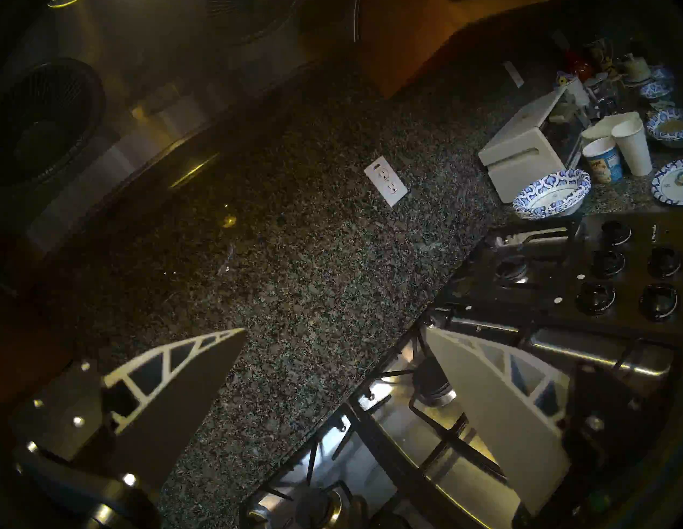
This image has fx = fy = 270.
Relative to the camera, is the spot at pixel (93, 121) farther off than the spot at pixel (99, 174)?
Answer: No
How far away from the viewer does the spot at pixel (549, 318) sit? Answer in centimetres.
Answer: 37.0 cm
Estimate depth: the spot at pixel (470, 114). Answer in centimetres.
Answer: 75.6 cm
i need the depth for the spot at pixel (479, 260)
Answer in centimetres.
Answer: 62.2 cm
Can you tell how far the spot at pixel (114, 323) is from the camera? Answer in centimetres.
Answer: 42.6 cm
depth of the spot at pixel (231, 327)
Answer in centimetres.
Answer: 50.7 cm
